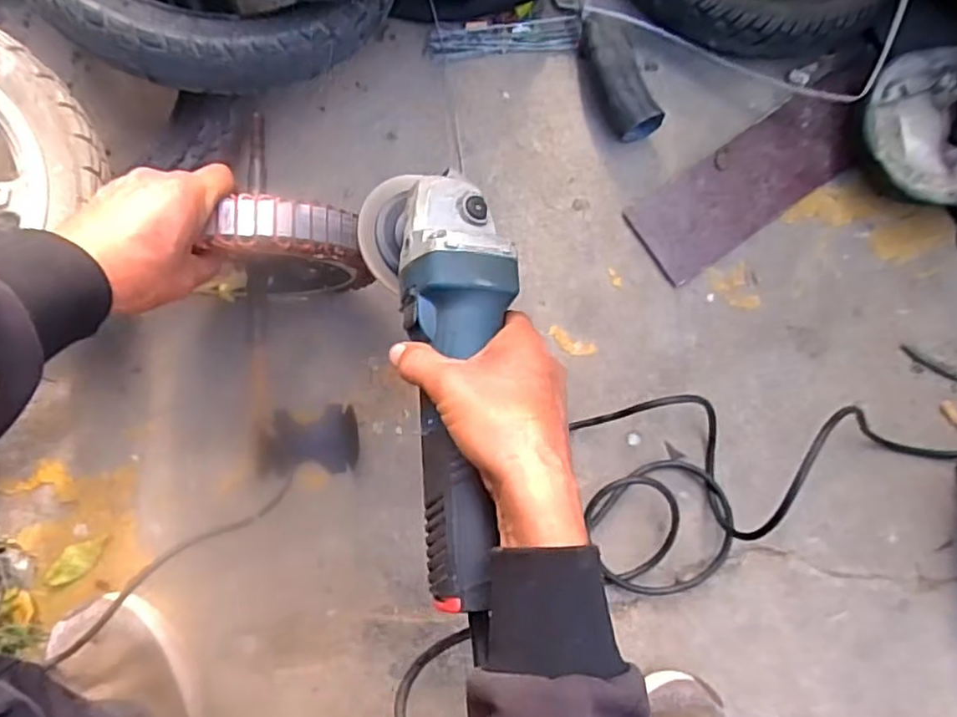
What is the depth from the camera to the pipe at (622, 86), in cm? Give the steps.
Opposite edges: (587, 17), (644, 138)
Actual size across the line of sight ≈ 13.1 cm
Apparent size = √((644 - 587)² + (138 - 17)²) = 134 px
Focal length ≈ 670 px
Distance from the camera = focal length · actual size / apparent size = 670 · 13.1 / 134 = 65.5 cm
